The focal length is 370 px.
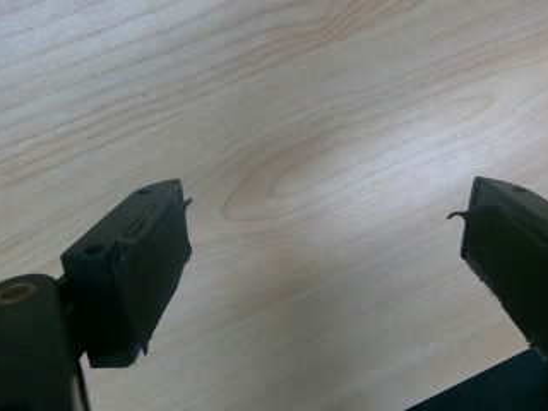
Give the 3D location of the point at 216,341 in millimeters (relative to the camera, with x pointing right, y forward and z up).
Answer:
(-25, 168, -61)

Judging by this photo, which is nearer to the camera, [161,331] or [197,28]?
[197,28]

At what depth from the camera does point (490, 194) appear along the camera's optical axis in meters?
0.09

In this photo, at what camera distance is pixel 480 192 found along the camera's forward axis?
3.73 inches

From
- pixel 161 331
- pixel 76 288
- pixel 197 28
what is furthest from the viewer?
pixel 161 331

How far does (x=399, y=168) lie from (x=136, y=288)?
0.12 metres

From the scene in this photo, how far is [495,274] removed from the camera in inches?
3.45

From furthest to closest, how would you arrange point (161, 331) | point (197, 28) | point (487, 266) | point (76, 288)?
point (161, 331) → point (197, 28) → point (487, 266) → point (76, 288)

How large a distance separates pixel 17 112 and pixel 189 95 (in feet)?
0.21

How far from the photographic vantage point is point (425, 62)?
0.15 m

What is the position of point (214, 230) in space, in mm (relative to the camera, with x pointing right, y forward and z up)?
(-25, 158, -10)

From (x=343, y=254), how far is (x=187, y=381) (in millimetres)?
91

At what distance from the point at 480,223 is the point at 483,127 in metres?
0.08

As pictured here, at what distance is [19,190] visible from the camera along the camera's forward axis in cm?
15.1

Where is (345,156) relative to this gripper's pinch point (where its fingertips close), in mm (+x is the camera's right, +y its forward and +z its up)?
(12, 44, 27)

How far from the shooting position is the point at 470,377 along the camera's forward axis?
0.18 metres

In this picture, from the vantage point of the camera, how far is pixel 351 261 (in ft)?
0.54

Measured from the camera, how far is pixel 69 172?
0.15 metres

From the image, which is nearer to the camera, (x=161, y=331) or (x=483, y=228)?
(x=483, y=228)

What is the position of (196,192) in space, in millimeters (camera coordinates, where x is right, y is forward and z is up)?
(-32, 155, 5)

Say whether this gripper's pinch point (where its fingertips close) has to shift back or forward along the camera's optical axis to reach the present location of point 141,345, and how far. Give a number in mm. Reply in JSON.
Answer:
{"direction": "back", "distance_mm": 35}

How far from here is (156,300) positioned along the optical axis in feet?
0.28

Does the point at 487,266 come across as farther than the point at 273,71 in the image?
No

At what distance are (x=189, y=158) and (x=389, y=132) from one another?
0.08 meters

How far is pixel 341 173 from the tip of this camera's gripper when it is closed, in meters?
0.05

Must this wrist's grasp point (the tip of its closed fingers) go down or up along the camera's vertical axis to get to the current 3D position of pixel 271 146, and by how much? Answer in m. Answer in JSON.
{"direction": "up", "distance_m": 0.031}

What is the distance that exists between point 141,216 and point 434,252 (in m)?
0.13
